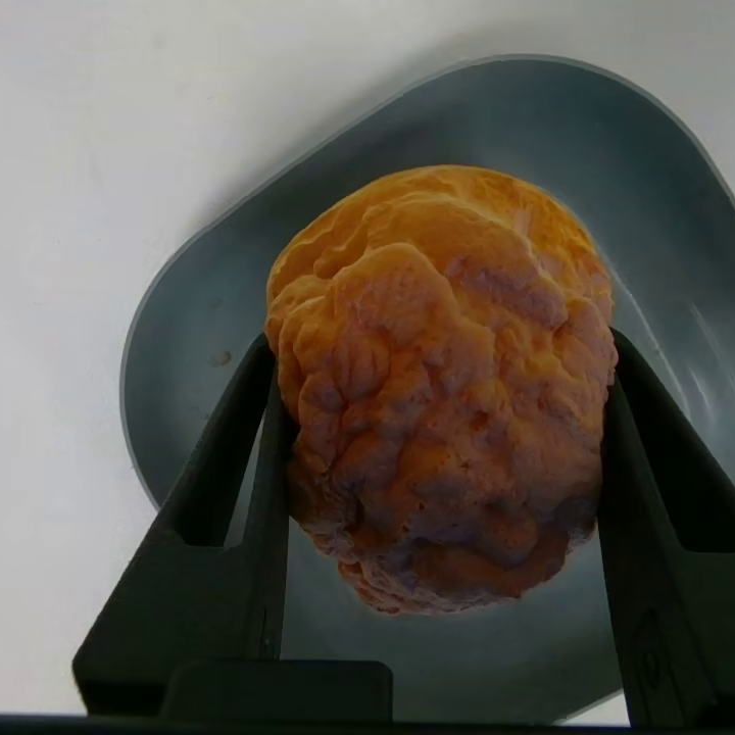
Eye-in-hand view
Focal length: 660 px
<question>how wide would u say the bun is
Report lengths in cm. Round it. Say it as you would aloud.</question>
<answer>Five centimetres.</answer>
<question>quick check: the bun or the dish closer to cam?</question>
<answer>The bun.</answer>
